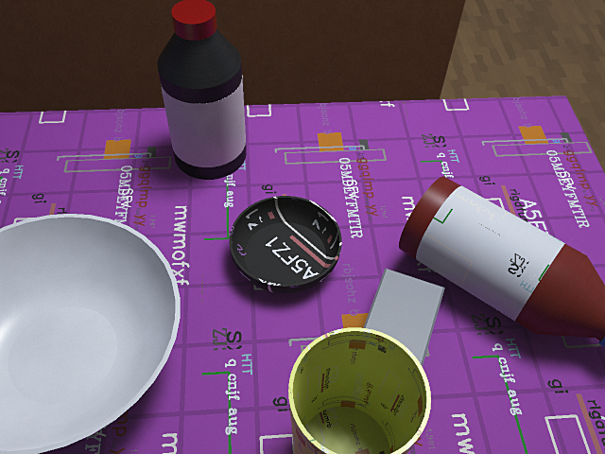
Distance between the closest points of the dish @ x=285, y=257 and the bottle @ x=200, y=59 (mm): 54
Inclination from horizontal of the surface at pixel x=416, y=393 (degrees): 87
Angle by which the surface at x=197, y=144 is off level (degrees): 90
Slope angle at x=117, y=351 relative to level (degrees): 6
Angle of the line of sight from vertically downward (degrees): 38
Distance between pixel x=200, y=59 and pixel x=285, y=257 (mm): 156
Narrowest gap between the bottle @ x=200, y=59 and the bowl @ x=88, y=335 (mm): 94
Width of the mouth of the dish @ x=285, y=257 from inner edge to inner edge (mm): 79
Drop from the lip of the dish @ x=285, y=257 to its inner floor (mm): 20
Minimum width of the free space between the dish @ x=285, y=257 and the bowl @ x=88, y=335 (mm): 52
